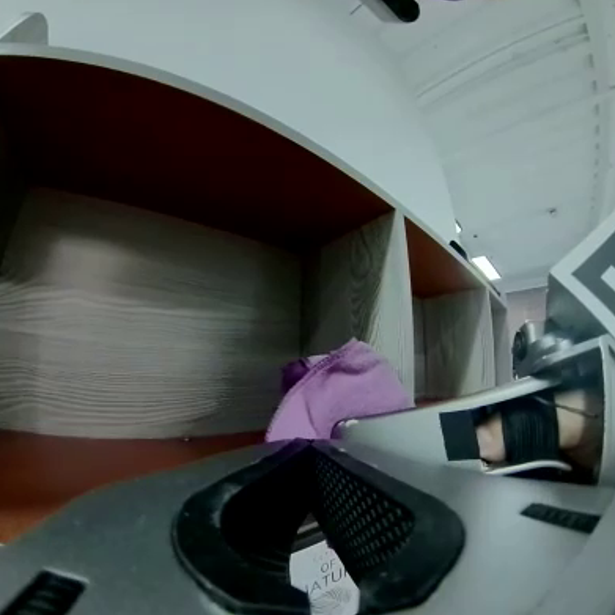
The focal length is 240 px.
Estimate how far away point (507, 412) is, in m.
0.071
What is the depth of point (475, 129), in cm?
132.0
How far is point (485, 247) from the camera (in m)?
3.081
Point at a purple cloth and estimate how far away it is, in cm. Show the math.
Pixel: (349, 382)
Endpoints: (275, 413), (392, 370)
Apparent span = sqrt((392 - 275)**2 + (413 - 370)**2) = 125 px
True span ~ 7.6 cm
Depth = focal length * true span / apparent span = 240 * 7.6 / 125 = 14.6 cm
